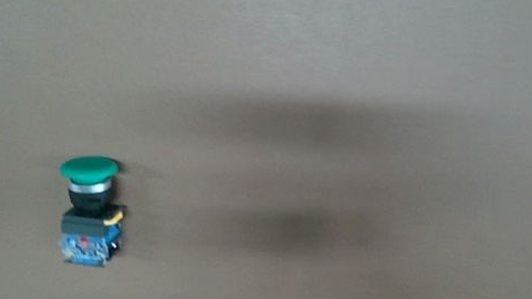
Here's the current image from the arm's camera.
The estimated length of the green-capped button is 3.9 cm.
